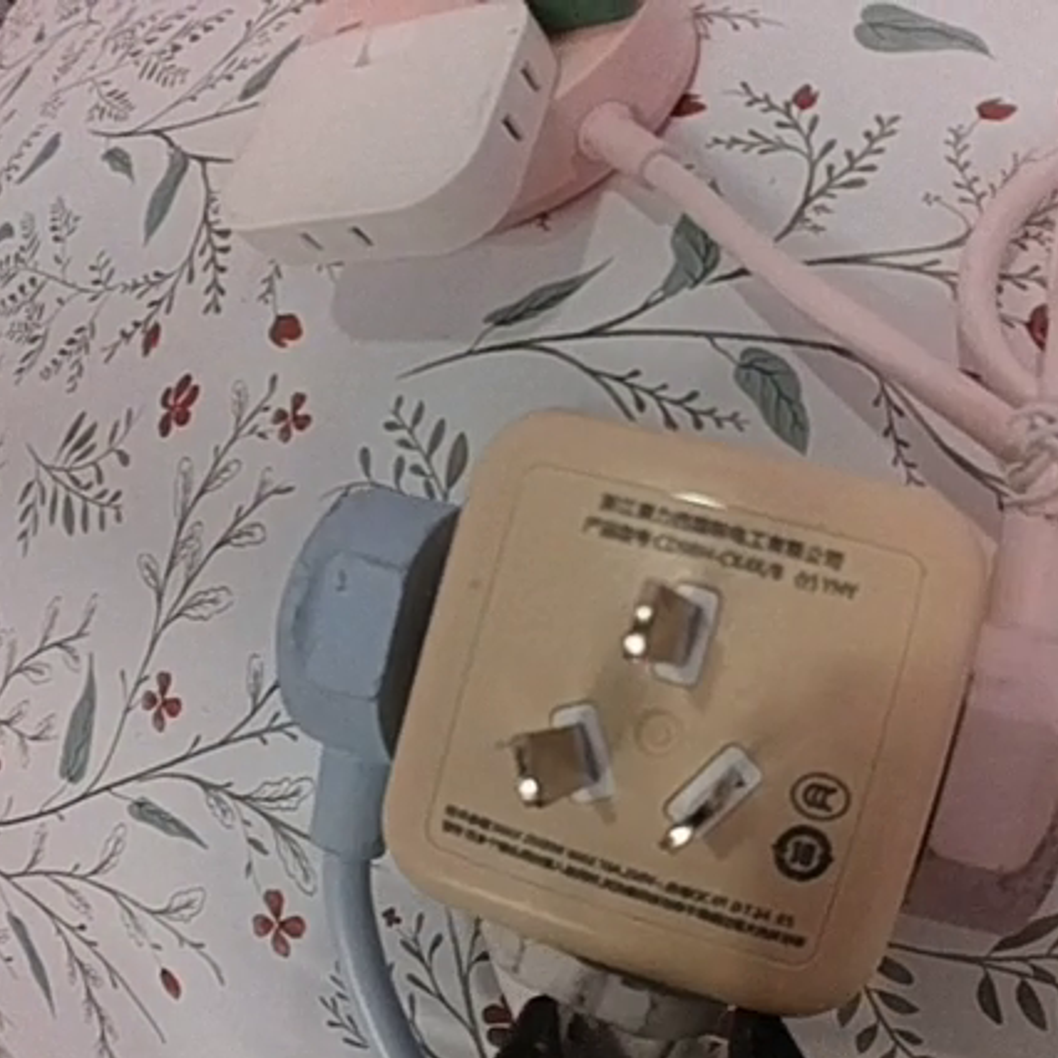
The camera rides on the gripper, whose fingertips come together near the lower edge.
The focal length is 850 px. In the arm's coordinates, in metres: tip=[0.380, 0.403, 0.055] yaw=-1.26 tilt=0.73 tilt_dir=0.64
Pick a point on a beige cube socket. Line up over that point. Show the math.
Beige cube socket: pixel (723, 845)
Where the gripper would land: (641, 1029)
Offset right in the picture ≈ 0.014 m
Offset up in the picture ≈ 0.024 m
Picture right, in the arm's axes = (cos(yaw), sin(yaw)) = (cos(-1.26), sin(-1.26)) = (0.306, -0.952)
Picture up, in the arm's axes = (-sin(yaw), cos(yaw)) = (0.952, 0.306)
Move = offset right × picture right + offset up × picture up = 0.014 × (0.306, -0.952) + 0.024 × (0.952, 0.306) = (0.027, -0.006) m
New position = tip + move = (0.380, 0.403) + (0.027, -0.006) = (0.407, 0.397) m
Distance to move = √(0.027² + (-0.006)²) = 0.028 m
Already lined up (within 0.02 m)? 0.028 ≥ 0.02, so no
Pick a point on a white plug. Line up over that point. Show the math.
White plug: pixel (398, 130)
Where the gripper would land: (641, 1029)
Offset right in the picture ≈ -0.041 m
Offset up in the picture ≈ 0.143 m
Picture right, in the arm's axes = (cos(yaw), sin(yaw)) = (cos(-1.26), sin(-1.26)) = (0.306, -0.952)
Picture up, in the arm's axes = (-sin(yaw), cos(yaw)) = (0.952, 0.306)
Move = offset right × picture right + offset up × picture up = -0.041 × (0.306, -0.952) + 0.143 × (0.952, 0.306) = (0.124, 0.083) m
New position = tip + move = (0.380, 0.403) + (0.124, 0.083) = (0.504, 0.486) m
Distance to move = √(0.124² + 0.083²) = 0.149 m
Already lined up (within 0.02 m)? 0.149 ≥ 0.02, so no
